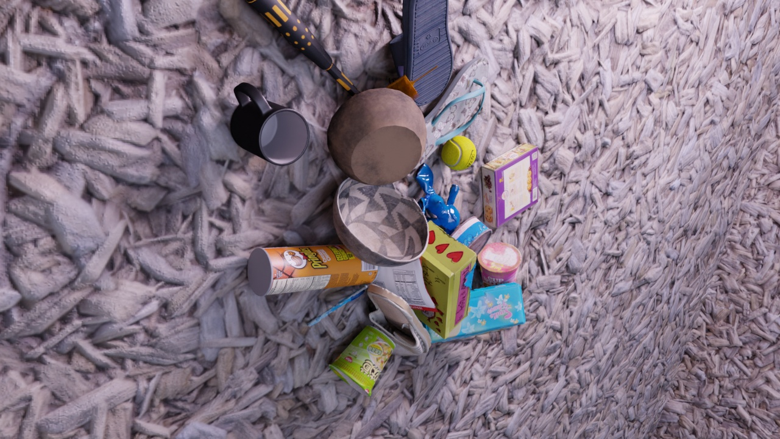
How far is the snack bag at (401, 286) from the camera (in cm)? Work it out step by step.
Edges: (377, 267), (435, 310)
True span ≈ 13.2 cm
Span in pixels = √((435 − 377)² + (310 − 267)²) = 72 px
Focal length ≈ 560 px
Distance from the camera = focal length × true span ÷ span in pixels = 560 × 13.2 ÷ 72 = 102.7 cm
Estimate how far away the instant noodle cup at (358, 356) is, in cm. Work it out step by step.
Edges: (384, 334), (347, 383)
True span ≈ 11.9 cm
Span in pixels = √((384 − 347)² + (383 − 334)²) = 61 px
Distance from the camera = focal length × true span ÷ span in pixels = 560 × 11.9 ÷ 61 = 109.2 cm
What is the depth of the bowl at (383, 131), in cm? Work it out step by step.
Edges: (327, 136), (426, 136)
True span ≈ 15.8 cm
Span in pixels = 426 − 327 = 99 px
Distance from the camera = focal length × true span ÷ span in pixels = 560 × 15.8 ÷ 99 = 89.4 cm
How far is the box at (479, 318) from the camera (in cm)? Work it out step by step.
Edges: (427, 327), (523, 303)
True span ≈ 21.8 cm
Span in pixels = √((523 − 427)² + (327 − 303)²) = 99 px
Distance from the camera = focal length × true span ÷ span in pixels = 560 × 21.8 ÷ 99 = 123.3 cm
